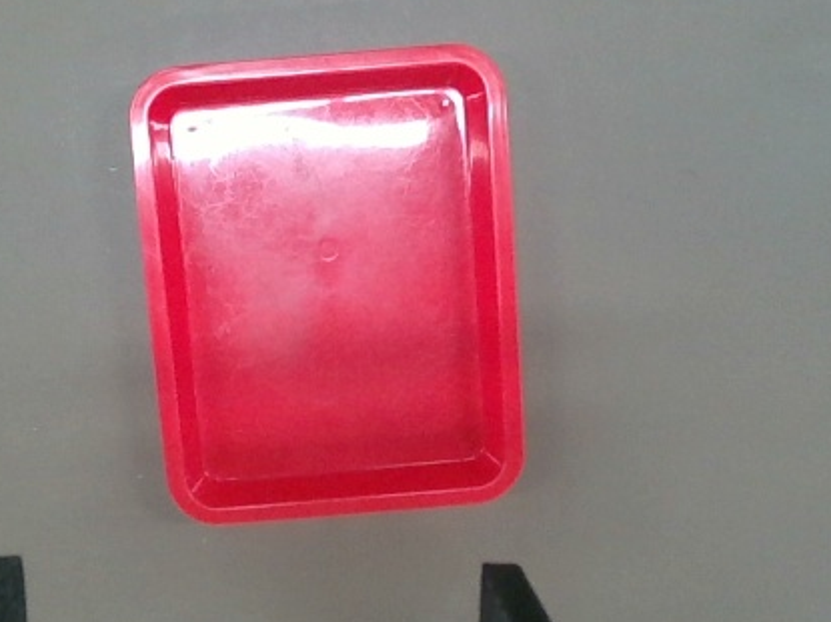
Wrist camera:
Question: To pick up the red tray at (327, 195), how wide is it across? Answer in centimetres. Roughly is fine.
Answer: 26

